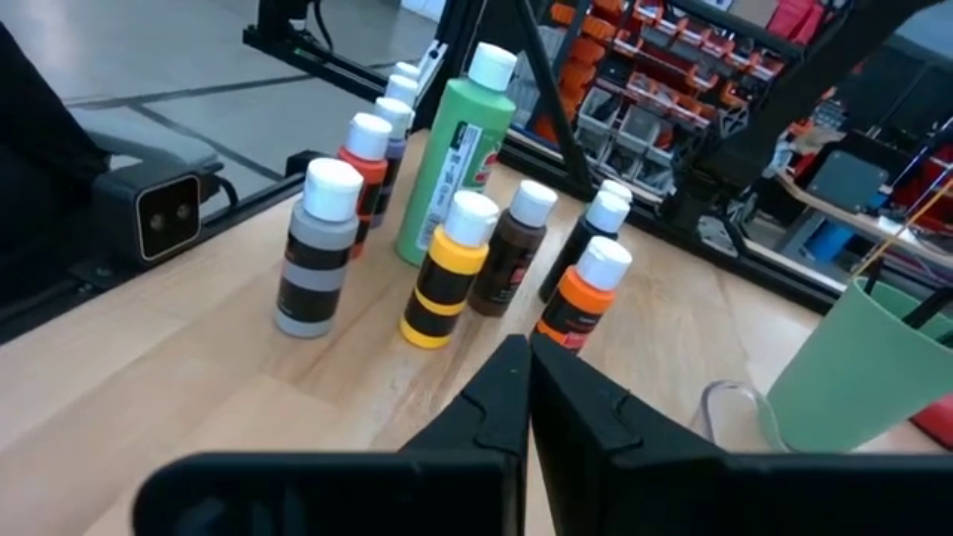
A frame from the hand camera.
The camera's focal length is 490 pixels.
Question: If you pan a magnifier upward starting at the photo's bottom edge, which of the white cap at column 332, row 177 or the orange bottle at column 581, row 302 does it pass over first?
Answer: the orange bottle

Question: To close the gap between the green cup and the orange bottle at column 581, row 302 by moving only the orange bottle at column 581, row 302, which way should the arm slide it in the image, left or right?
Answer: right

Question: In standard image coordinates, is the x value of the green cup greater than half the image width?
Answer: yes

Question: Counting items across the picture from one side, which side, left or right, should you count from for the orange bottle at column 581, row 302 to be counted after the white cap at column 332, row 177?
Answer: left

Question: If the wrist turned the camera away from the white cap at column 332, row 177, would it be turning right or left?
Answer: right

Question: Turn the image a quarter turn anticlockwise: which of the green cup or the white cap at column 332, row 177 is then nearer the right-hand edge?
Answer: the green cup

